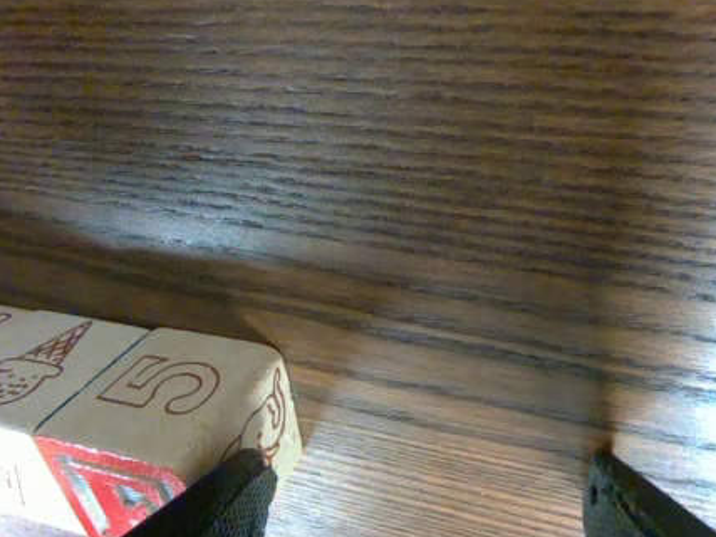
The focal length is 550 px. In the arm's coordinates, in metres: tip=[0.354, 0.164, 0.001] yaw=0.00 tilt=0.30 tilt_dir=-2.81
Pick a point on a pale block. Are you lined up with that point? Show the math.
Pale block: at (186, 403)
Where the gripper would land: (438, 432)
Gap right in the image ≈ -0.040 m
Gap up in the image ≈ 0.013 m
Image right, in the arm's axes = (cos(yaw), sin(yaw)) = (cos(0.00), sin(0.00)) = (1.000, 0.000)
Image up, in the arm's axes = (-sin(yaw), cos(yaw)) = (0.000, 1.000)
Move = gap right × image right + gap up × image up = -0.040 × (1.000, 0.000) + 0.013 × (0.000, 1.000) = (-0.040, 0.013) m
New position = tip + move = (0.354, 0.164) + (-0.040, 0.013) = (0.314, 0.177) m
Length of the move = √((-0.040)² + 0.013²) = 0.042 m
Lined up (within 0.02 m)? 0.042 ≥ 0.02, so no
